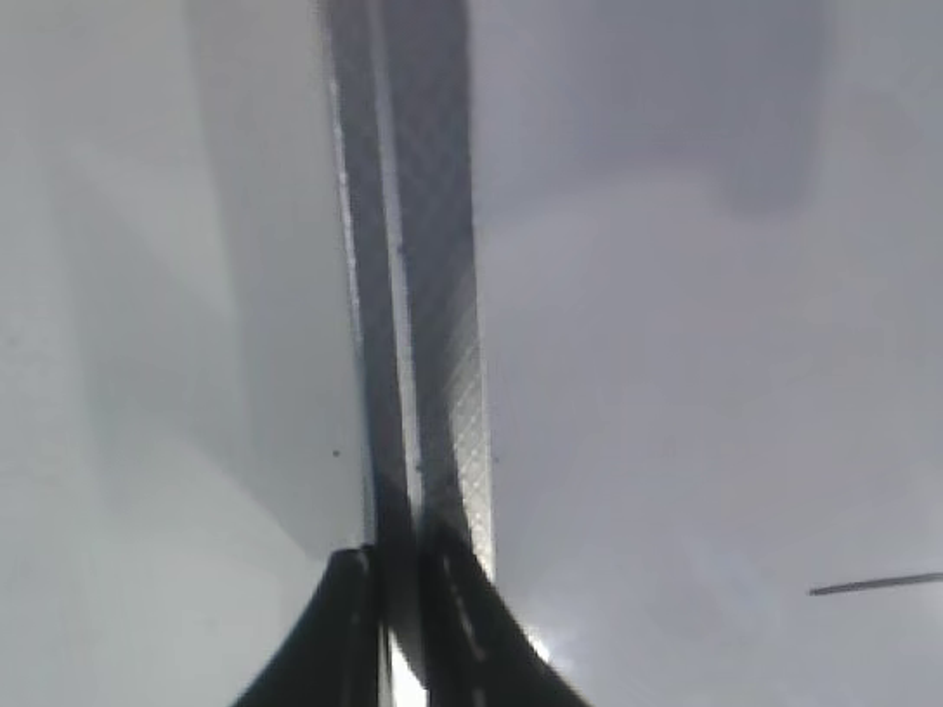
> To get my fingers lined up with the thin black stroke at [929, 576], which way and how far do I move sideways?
9.1 centimetres right
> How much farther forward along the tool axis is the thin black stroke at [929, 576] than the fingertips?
2.9 centimetres
